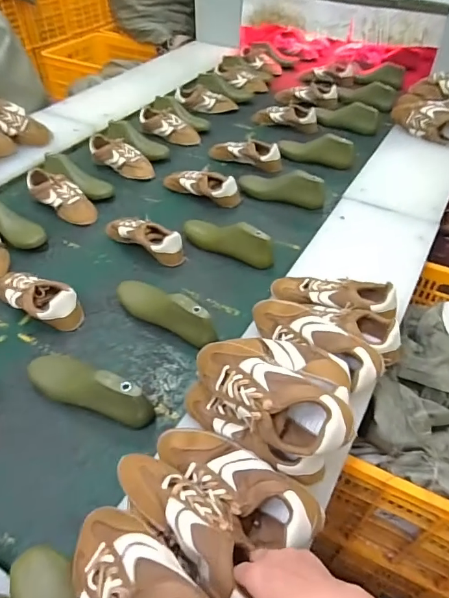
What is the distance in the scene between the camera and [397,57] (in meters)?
1.850

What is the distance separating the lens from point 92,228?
1.087 meters

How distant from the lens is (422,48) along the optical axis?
5.671 ft

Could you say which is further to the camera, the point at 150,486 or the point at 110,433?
the point at 110,433

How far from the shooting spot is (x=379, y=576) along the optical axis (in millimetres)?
1001

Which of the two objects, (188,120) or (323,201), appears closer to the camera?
(323,201)

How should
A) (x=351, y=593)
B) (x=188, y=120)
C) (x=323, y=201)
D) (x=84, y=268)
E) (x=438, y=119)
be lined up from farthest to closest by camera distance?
(x=188, y=120), (x=438, y=119), (x=323, y=201), (x=84, y=268), (x=351, y=593)

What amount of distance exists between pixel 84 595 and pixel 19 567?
0.125 metres

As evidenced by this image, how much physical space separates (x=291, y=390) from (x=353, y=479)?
37.0cm

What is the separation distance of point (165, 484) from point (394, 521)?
0.546 meters

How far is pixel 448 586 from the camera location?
0.864m

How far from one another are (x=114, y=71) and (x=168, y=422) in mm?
1619

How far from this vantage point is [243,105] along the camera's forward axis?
1.646m

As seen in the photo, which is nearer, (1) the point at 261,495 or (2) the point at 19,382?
(1) the point at 261,495

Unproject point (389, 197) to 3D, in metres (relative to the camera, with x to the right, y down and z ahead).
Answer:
(0.426, -0.262, 1.090)

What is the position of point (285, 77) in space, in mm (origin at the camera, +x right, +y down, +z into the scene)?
(273, -984, 1897)

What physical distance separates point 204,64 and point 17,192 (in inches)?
39.75

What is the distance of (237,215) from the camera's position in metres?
1.106

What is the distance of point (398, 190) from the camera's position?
3.624 feet

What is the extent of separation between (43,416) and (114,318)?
23.7cm

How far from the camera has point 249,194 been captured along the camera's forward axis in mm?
1187

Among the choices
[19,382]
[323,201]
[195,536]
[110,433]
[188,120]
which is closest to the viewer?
[195,536]

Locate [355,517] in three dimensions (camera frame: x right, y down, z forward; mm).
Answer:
(269, 449, 851)
